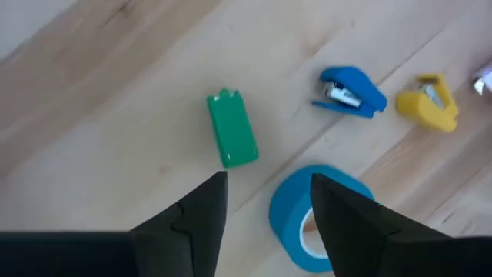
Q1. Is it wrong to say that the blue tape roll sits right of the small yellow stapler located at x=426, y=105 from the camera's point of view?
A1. yes

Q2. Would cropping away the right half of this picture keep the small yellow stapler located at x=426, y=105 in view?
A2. no

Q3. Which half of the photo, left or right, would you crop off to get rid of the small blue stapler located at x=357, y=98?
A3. right

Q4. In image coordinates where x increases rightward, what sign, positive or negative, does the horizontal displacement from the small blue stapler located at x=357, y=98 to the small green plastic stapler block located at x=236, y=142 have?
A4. negative

